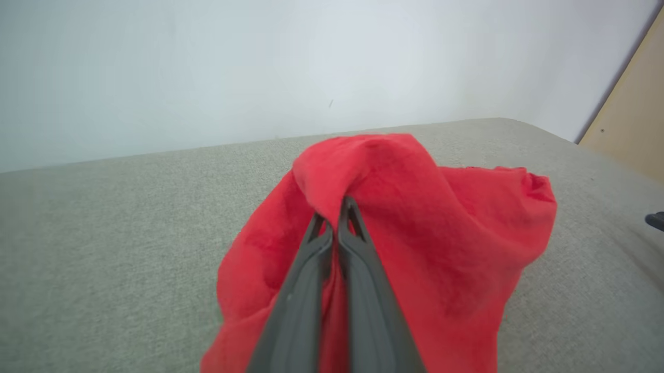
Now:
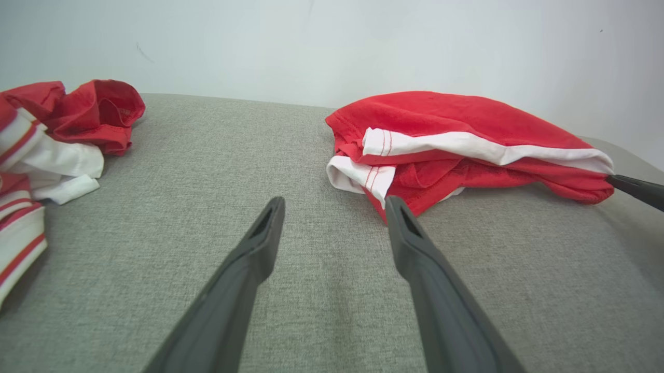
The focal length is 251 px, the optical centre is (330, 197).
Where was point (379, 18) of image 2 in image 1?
[261, 36]
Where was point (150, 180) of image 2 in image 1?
out of view
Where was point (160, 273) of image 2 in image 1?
out of view
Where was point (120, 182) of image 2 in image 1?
out of view
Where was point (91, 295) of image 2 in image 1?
out of view
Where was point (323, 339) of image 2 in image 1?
out of view
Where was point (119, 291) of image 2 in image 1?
out of view
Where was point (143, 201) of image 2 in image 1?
out of view
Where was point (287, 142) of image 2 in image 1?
[149, 226]
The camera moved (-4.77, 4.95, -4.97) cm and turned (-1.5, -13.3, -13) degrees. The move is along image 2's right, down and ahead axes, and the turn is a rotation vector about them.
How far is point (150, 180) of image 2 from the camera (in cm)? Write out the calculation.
In image 1: out of view, so can't triangulate
Depth ~ 19.6 cm
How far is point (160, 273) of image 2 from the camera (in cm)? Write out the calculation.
In image 1: out of view, so can't triangulate
Depth ~ 14.2 cm
